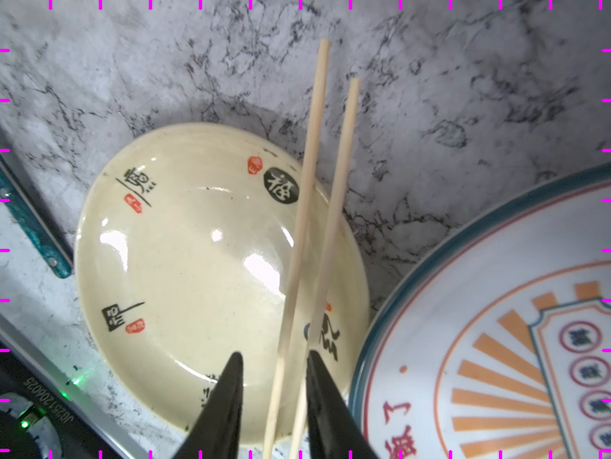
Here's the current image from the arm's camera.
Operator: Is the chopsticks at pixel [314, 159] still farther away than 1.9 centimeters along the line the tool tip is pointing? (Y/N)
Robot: Y
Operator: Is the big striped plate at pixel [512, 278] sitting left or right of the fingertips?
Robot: Right
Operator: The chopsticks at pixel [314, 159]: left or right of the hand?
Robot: Right
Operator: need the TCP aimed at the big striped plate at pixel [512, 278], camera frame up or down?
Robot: Up
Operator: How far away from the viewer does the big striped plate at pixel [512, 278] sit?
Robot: 9.7 centimeters
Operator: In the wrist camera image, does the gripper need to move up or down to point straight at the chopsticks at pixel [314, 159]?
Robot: Up
